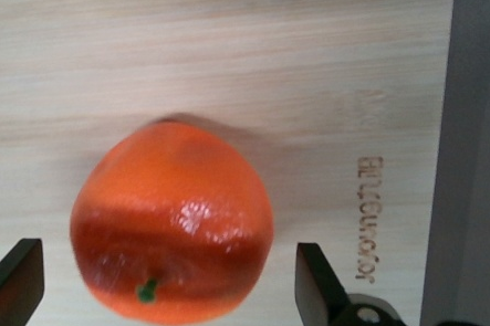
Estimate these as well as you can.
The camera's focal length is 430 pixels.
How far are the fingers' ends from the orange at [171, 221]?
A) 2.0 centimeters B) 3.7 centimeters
B) 3.7 centimeters
